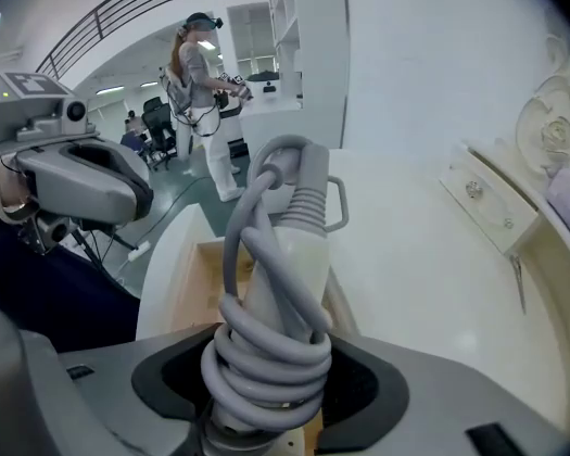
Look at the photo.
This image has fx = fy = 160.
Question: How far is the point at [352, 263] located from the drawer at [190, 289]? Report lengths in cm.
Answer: My estimate is 20.9 centimeters.

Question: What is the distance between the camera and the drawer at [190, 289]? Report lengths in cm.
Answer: It's 19.9 centimeters away.

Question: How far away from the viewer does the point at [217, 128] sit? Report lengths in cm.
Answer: Around 116.4 centimeters.

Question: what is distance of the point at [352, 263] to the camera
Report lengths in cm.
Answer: About 14.1 centimeters from the camera.

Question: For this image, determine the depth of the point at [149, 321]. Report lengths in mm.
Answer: It's roughly 129 millimeters from the lens.

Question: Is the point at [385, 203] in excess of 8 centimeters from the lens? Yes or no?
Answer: yes

